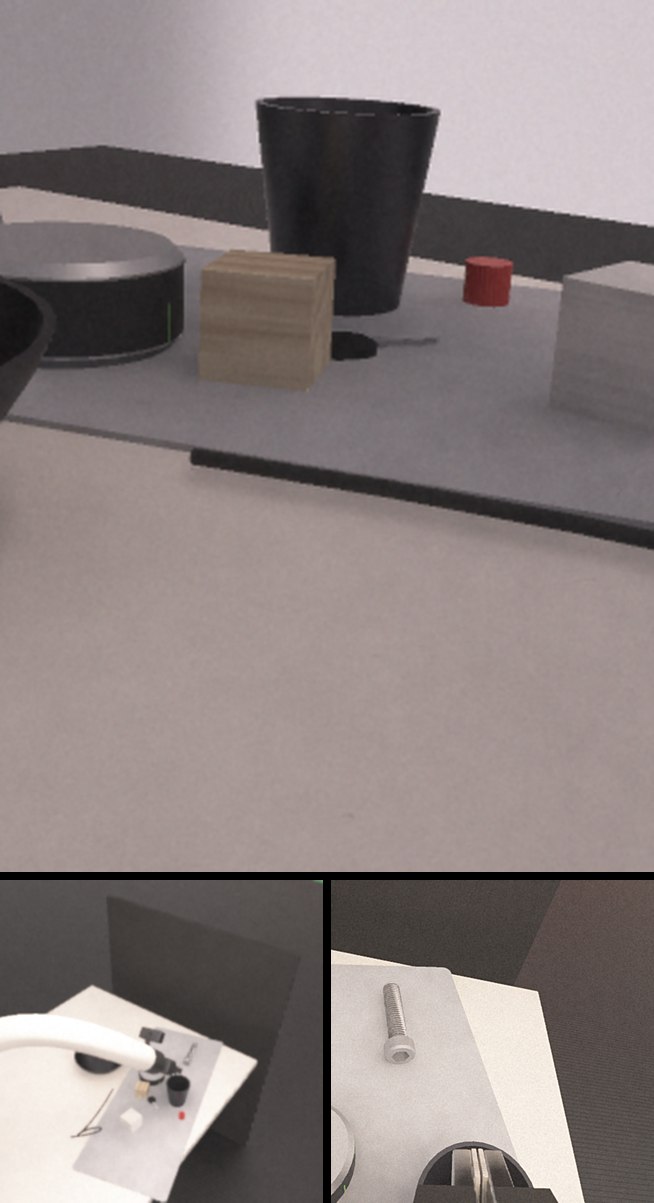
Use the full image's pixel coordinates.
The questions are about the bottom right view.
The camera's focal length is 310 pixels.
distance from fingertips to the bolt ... 7.5 inches
